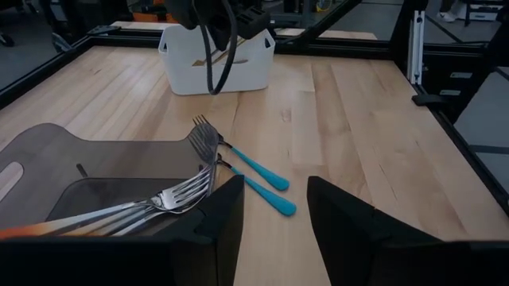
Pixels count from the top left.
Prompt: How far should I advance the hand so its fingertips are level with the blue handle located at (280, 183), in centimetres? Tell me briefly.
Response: Something like 18.2 cm.

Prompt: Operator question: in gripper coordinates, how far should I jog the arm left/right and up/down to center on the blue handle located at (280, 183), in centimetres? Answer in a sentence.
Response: Shift 1.9 cm to the right and 9.4 cm down.

